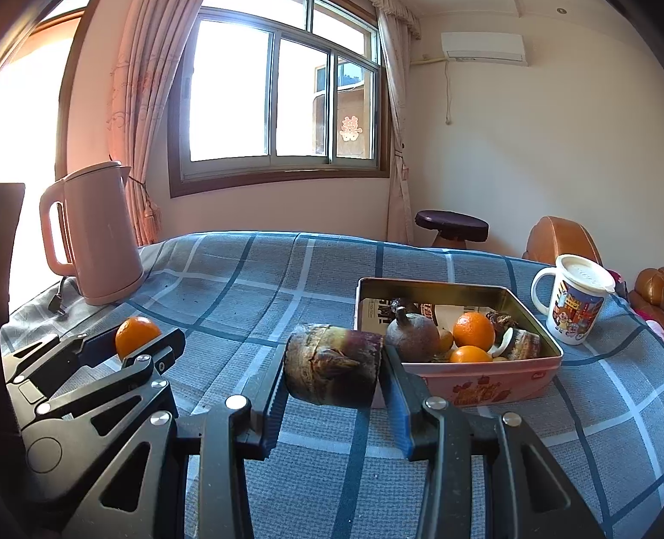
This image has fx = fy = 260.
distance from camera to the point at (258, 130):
1.34 m
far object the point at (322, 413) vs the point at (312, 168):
The point at (312, 168)
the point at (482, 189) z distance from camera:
2.03 m
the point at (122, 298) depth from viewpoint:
0.34 m
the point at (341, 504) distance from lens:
0.11 m
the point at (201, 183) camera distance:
1.10 m
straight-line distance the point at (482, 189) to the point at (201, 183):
2.21 m
